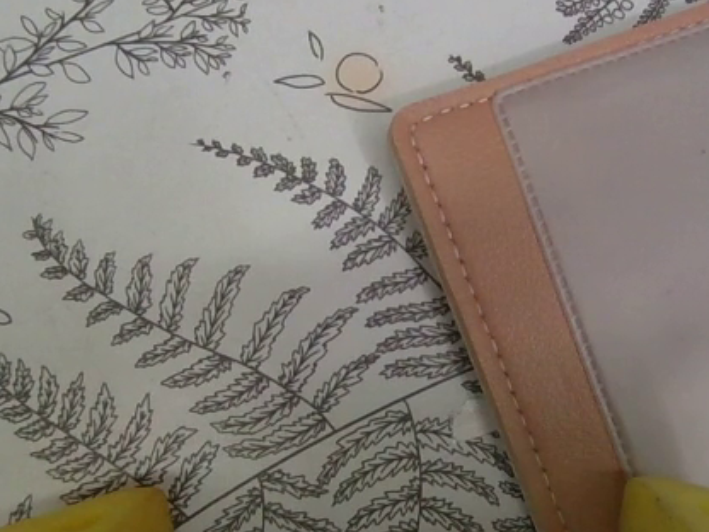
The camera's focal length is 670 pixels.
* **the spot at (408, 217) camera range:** 105 mm
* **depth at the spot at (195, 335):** 102 mm
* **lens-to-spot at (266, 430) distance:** 100 mm
